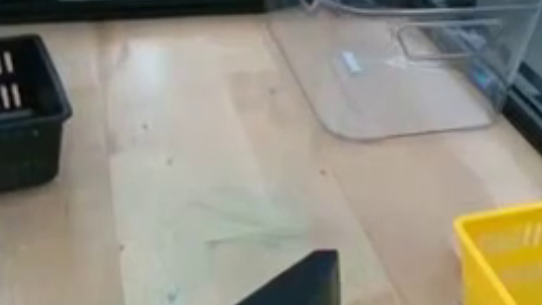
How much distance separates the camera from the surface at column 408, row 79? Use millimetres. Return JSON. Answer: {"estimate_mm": 470}
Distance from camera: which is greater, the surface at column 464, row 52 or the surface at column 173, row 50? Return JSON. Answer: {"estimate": "surface at column 173, row 50"}
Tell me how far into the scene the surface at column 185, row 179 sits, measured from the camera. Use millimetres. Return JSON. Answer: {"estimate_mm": 452}
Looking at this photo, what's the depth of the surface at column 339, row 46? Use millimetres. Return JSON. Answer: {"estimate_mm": 452}
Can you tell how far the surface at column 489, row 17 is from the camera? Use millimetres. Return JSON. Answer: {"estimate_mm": 445}
